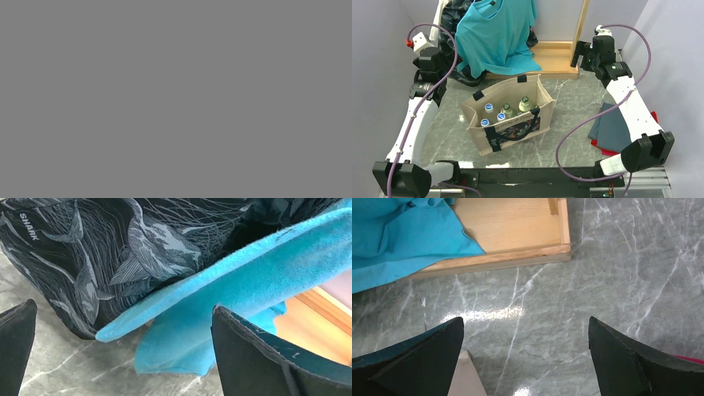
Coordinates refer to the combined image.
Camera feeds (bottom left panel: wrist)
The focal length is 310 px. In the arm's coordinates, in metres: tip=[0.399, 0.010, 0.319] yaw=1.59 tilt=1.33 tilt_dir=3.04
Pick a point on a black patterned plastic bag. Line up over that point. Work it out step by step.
Black patterned plastic bag: at (144, 198)
Spot straight below the gripper: (28, 374)
Gap right in the image ≈ 0.013 m
Gap up in the image ≈ 0.071 m
Image right, in the arm's axes = (cos(yaw), sin(yaw)) = (cos(1.59), sin(1.59)) = (-0.019, 1.000)
Image up, in the arm's axes = (-sin(yaw), cos(yaw)) = (-1.000, -0.019)
Move = gap right · image right + gap up · image up = 0.013 · (-0.019, 1.000) + 0.071 · (-1.000, -0.019) = (-0.071, 0.012) m
Target = tip + move = (0.399, 0.010) + (-0.071, 0.012) = (0.328, 0.022) m
Length of the move = √((-0.071)² + 0.012²) = 0.072 m
Lined up before moving (within 0.02 m)? 0.072 ≥ 0.02, so no
